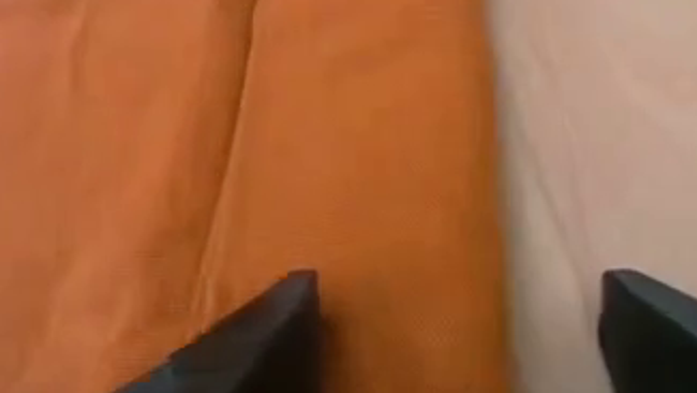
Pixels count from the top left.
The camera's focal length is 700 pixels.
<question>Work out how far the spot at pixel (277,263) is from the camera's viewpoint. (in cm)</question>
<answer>roughly 11.7 centimeters</answer>
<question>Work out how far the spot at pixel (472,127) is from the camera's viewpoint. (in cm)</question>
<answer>roughly 11.8 centimeters</answer>
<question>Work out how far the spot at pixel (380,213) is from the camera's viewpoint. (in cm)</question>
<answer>roughly 11.5 centimeters</answer>
